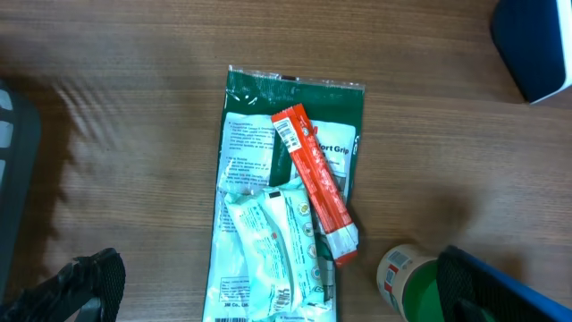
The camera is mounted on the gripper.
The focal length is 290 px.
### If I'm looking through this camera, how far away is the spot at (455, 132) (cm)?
It's roughly 31.3 cm from the lens.

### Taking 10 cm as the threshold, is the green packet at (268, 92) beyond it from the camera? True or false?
True.

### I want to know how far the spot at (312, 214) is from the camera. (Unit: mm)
The spot at (312, 214) sits about 275 mm away.

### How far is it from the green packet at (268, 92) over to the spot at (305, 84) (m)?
roughly 0.038 m

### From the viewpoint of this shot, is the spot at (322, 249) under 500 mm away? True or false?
True.

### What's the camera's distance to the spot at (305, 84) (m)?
Estimated at 0.293 m.

